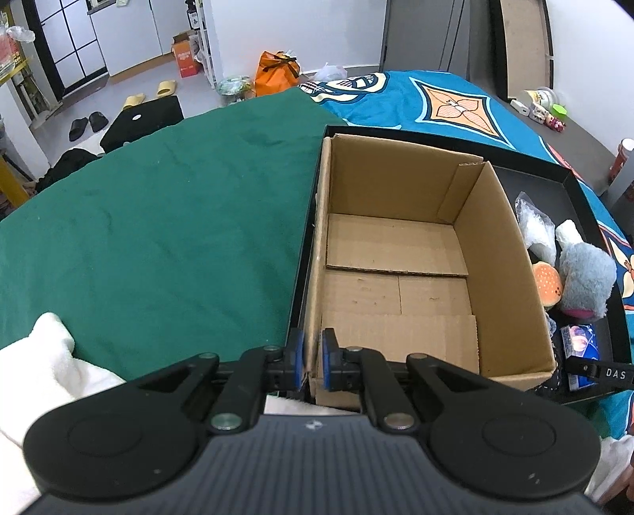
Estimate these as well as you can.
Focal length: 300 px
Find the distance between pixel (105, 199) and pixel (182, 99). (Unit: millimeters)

Around 1328 millimetres, point to point.

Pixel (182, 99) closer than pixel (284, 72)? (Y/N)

N

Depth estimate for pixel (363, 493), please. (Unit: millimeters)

Roughly 39 millimetres.

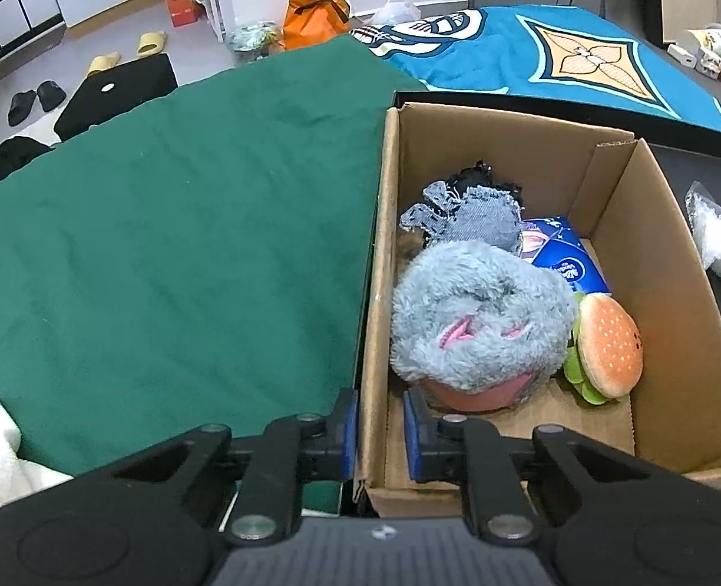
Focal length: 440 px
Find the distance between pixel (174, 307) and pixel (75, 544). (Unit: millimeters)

Around 251 millimetres, point to point.

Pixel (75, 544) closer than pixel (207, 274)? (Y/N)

Y

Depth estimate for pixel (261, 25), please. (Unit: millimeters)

Roughly 1088 millimetres.

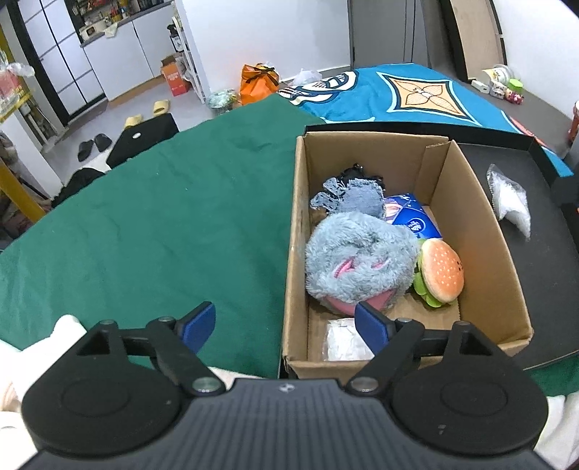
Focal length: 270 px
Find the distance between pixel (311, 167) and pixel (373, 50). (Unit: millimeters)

Around 1420 millimetres, point to point.

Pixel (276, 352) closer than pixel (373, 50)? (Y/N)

Y

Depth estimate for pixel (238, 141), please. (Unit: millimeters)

Roughly 411 millimetres.

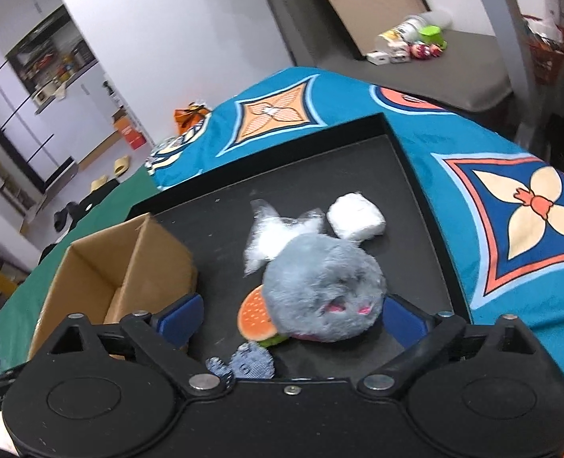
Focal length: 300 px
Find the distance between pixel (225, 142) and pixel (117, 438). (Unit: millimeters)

Around 500 millimetres, point to point.

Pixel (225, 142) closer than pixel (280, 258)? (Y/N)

N

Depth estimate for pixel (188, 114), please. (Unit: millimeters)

Roughly 1243 millimetres.

